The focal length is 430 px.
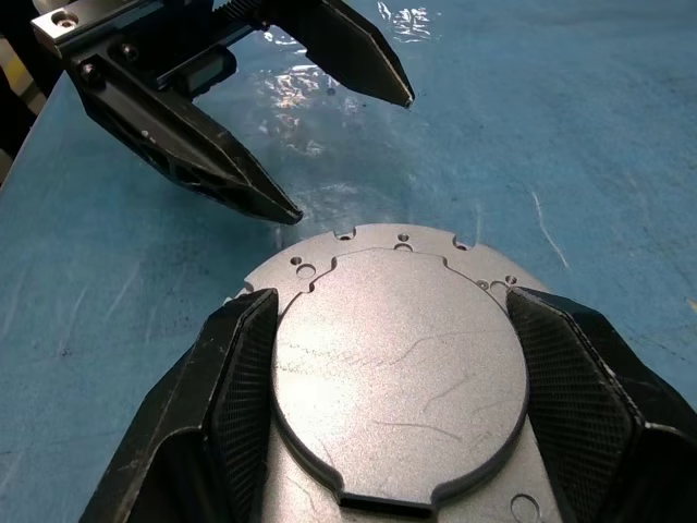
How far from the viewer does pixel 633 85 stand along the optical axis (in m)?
0.23

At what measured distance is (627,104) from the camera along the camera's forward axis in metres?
0.22

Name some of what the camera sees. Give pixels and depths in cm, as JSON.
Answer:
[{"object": "lid", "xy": [399, 376], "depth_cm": 8.3}]

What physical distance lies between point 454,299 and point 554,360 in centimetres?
2.4

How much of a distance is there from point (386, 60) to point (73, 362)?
0.16 m

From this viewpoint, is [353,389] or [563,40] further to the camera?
[563,40]

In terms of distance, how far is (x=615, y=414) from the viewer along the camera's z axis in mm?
62

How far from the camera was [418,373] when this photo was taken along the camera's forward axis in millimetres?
83

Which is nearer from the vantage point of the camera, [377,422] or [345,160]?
[377,422]

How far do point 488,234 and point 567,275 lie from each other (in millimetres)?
32

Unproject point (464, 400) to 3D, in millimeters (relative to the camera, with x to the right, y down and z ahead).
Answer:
(22, 25, 79)

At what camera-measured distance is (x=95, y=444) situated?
133 mm

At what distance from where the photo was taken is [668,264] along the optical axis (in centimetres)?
15.9

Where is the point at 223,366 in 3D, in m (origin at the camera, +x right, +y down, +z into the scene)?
(-0.020, 0.017, 0.069)

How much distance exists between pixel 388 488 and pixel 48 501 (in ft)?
0.37

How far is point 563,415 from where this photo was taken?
7.5 cm

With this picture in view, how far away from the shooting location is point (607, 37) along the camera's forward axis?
258mm
